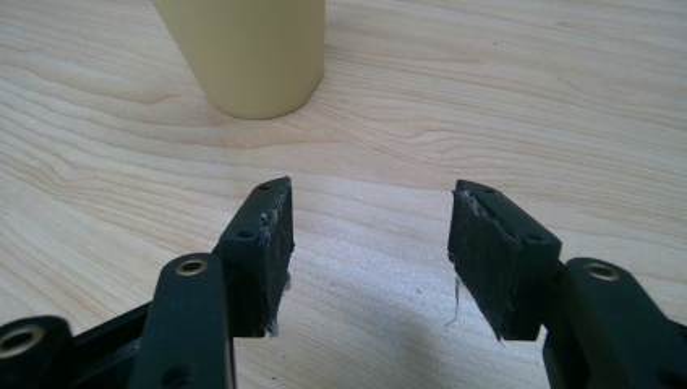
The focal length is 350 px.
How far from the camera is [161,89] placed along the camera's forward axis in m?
0.22

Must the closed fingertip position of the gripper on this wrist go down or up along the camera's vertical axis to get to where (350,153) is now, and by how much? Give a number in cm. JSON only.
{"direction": "up", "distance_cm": 2.7}

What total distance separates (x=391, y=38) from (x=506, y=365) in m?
0.20

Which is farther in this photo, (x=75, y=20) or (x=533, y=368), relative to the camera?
(x=75, y=20)

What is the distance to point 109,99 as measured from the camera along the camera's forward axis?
0.702 ft

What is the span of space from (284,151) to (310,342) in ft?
0.31

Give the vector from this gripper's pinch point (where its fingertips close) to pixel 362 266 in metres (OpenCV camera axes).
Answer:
(-0.001, 0.023, 0.031)

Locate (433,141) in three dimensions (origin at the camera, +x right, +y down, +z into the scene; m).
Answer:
(0.046, -0.027, 0.180)

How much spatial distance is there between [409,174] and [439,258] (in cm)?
4.5

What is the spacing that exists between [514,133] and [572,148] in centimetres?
2.8

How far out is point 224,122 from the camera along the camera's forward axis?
0.20 metres

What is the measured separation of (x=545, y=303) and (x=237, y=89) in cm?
16.0

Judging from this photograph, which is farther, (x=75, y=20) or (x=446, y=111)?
(x=75, y=20)

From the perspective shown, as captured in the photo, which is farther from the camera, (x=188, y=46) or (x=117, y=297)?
(x=188, y=46)

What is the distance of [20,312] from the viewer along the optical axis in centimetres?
13.9

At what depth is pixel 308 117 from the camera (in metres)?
0.20

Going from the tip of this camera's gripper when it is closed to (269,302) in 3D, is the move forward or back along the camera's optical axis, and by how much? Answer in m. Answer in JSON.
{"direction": "back", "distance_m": 0.036}

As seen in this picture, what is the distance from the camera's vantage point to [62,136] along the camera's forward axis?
0.20 metres

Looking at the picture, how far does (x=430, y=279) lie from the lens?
0.14 m

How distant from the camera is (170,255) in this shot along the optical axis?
0.15 m

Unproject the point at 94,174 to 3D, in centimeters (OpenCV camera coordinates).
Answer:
(-12.7, -1.0, 17.9)

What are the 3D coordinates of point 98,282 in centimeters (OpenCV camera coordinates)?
(-10.1, 3.7, 14.4)

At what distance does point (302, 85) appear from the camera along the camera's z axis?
0.19m

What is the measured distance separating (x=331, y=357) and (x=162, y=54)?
22.6 cm

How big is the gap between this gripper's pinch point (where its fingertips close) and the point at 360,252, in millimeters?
39

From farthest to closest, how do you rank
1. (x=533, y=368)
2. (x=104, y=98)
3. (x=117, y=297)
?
1. (x=104, y=98)
2. (x=117, y=297)
3. (x=533, y=368)

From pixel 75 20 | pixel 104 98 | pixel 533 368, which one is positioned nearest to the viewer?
pixel 533 368
